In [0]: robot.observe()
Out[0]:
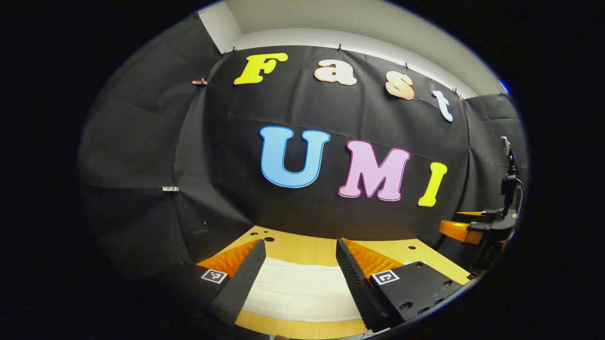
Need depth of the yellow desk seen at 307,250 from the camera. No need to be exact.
The camera is separated from the yellow desk seen at 307,250 by 664 millimetres.

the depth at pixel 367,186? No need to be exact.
Along the camera's viewing axis, pixel 367,186 is 667 millimetres out.

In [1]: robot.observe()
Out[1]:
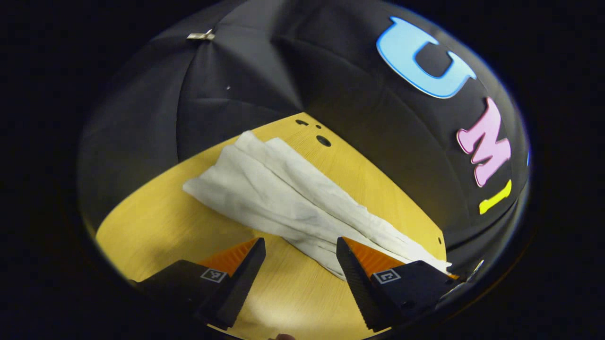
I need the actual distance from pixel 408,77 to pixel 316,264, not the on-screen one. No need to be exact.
The direct distance between pixel 408,77 and pixel 316,264 works out to 521 millimetres.

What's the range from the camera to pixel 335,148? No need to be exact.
Along the camera's viewing axis, pixel 335,148 is 476 millimetres out.

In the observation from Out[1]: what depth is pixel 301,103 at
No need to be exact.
Along the camera's viewing axis, pixel 301,103 is 537 millimetres out.

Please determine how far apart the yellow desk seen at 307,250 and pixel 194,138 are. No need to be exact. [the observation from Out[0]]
The vector from the yellow desk seen at 307,250 to pixel 194,138 has a length of 942 millimetres.

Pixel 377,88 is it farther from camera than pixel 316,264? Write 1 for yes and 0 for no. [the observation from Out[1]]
1

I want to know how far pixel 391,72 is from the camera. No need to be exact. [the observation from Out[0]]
From the lens, pixel 391,72 is about 545 millimetres away.

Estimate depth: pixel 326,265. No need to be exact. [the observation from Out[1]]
The depth at pixel 326,265 is 166 millimetres.

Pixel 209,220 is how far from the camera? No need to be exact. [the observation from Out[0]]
The depth of pixel 209,220 is 741 millimetres.

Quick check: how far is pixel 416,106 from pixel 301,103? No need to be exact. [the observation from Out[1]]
The vector from pixel 416,106 to pixel 301,103 has a length of 418 millimetres.

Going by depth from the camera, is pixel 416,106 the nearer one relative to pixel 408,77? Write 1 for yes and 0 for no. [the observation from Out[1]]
0

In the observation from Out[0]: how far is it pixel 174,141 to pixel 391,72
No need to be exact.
Measured in 3D, the distance from pixel 174,141 to pixel 391,72 is 1309 millimetres.

